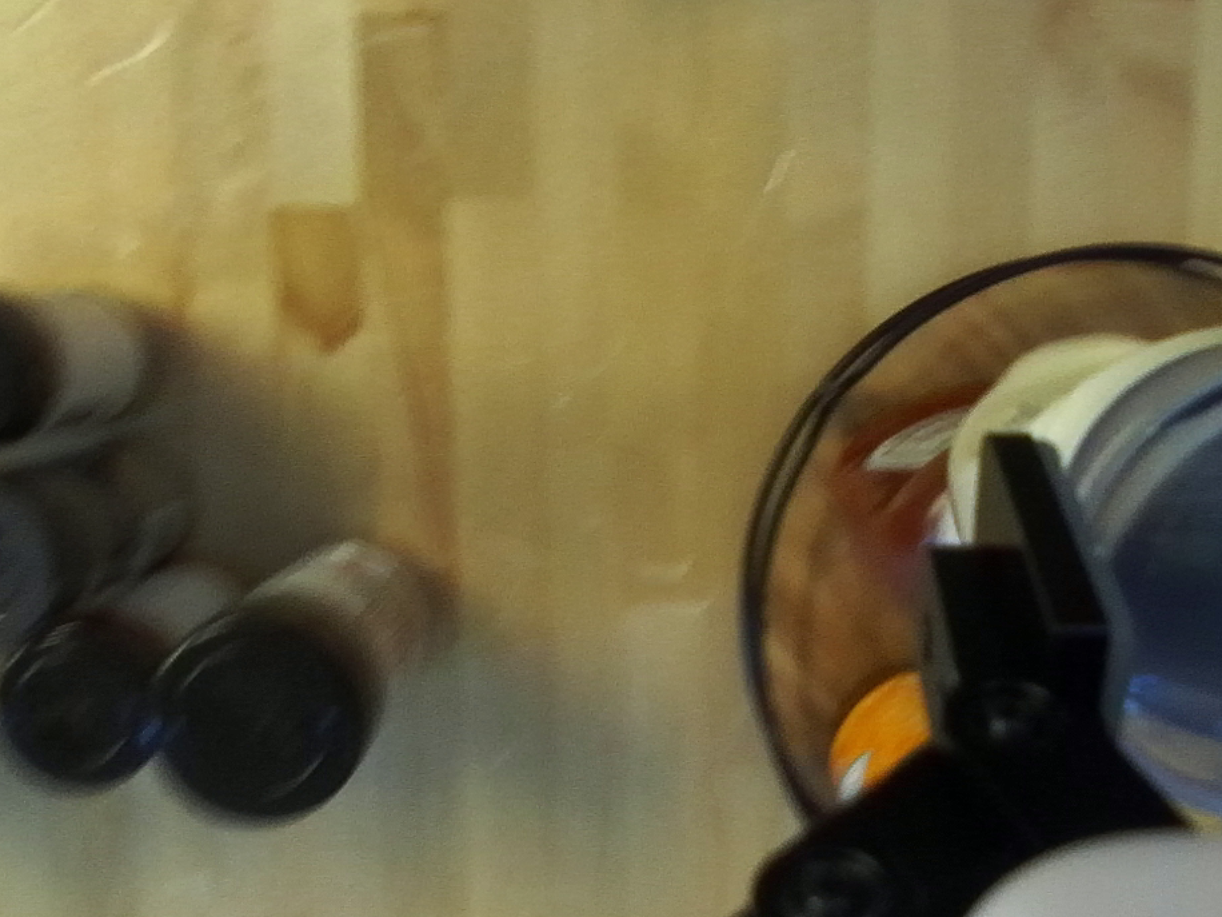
If a robot used the black-capped spice jar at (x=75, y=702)'s position as its estimate of where the black lid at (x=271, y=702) is, which way would that estimate be off in the image, right or left?
Left

If this photo were flipped horizontally, left to right, would the black lid be on the right or left side of the black-capped spice jar?
Left

